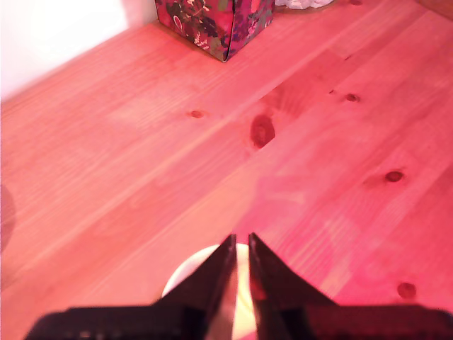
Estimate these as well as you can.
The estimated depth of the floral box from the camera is thirty-five centimetres.
